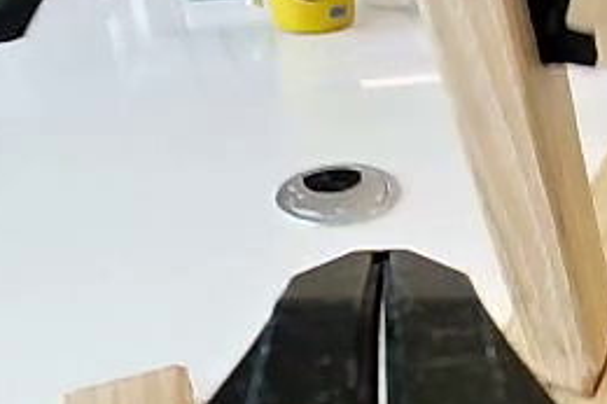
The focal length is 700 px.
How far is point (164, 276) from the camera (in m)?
0.289
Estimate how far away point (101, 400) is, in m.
0.203
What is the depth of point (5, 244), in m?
0.315
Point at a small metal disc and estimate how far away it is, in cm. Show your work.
Location: (335, 194)
Opposite edges: (276, 194), (398, 194)
Apparent span = 398 - 276 = 122 px
Actual span ≈ 5.8 cm
Depth = focal length * actual span / apparent span = 700 * 5.8 / 122 = 33.3 cm
